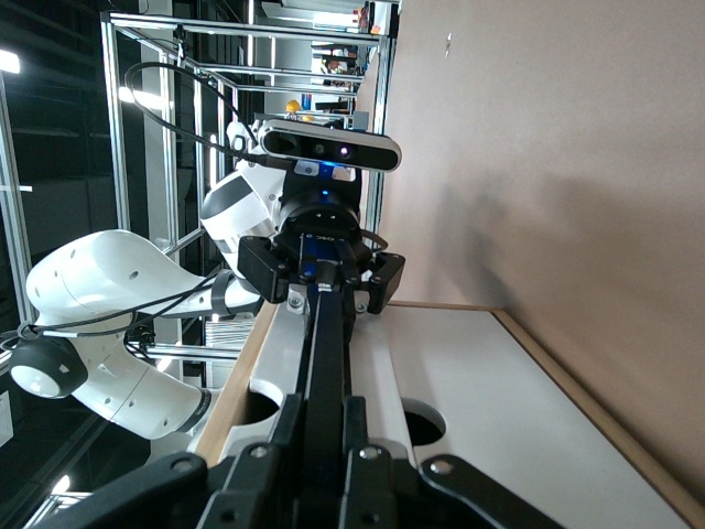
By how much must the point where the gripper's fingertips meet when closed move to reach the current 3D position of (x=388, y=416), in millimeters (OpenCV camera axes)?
(26, 7, 27)

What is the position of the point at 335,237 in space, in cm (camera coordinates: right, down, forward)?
(-1.4, -2.0, 29.7)

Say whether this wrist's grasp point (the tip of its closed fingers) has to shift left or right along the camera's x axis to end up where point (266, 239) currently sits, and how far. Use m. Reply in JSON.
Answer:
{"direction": "left", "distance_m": 0.053}

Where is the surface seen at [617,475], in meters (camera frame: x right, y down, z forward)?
(0.105, 0.084, 0.170)

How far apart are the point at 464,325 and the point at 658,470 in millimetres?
159

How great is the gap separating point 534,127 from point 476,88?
6.91 inches

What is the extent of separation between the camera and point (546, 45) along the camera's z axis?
31.8 centimetres

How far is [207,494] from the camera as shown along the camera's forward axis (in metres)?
0.11

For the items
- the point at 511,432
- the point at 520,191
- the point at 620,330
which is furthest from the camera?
the point at 520,191

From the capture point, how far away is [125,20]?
5.571 ft

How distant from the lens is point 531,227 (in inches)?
12.84

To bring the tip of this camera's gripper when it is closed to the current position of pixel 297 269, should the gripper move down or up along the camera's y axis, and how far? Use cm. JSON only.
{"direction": "up", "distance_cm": 5.8}

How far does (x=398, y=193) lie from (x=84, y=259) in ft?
2.24

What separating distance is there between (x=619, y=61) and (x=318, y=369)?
23.2cm

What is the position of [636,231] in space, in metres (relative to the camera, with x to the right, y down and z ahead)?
(0.141, -0.017, 0.212)

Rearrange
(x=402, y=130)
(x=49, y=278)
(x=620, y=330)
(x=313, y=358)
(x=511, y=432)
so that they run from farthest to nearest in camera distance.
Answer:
1. (x=402, y=130)
2. (x=49, y=278)
3. (x=620, y=330)
4. (x=511, y=432)
5. (x=313, y=358)

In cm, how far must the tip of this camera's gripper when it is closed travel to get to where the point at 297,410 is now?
2.1

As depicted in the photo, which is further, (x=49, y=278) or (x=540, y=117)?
(x=49, y=278)

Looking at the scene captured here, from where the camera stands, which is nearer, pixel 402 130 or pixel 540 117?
pixel 540 117

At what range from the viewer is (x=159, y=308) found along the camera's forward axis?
0.53 meters

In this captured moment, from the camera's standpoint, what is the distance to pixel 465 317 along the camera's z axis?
337 mm

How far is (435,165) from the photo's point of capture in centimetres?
66.0

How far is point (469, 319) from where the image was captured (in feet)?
1.10

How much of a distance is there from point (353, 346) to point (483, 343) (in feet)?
0.31

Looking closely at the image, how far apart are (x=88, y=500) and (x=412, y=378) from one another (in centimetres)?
16.8

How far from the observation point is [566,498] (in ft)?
0.51

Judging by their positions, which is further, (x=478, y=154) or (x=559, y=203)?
(x=478, y=154)
